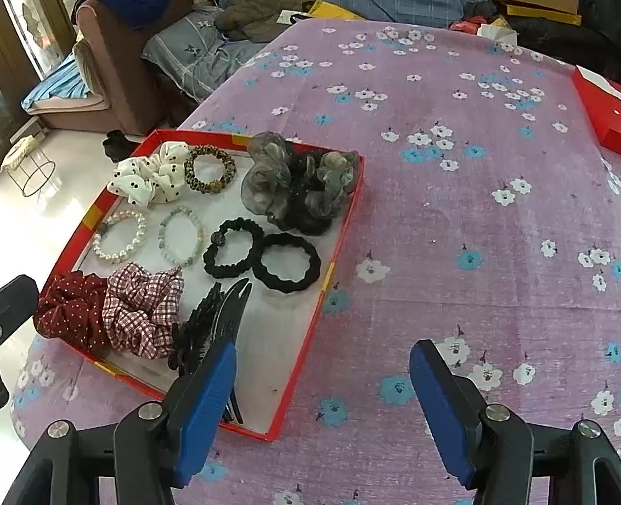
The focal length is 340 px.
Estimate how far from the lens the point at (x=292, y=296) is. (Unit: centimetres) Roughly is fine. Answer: about 27 centimetres
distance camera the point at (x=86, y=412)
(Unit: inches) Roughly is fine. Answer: about 9 inches
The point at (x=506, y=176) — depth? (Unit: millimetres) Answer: about 327 millimetres
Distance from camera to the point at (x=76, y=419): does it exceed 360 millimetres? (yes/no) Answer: no
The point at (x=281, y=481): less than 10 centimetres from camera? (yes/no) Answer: no
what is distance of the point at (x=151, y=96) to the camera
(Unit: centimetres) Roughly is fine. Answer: about 163 centimetres
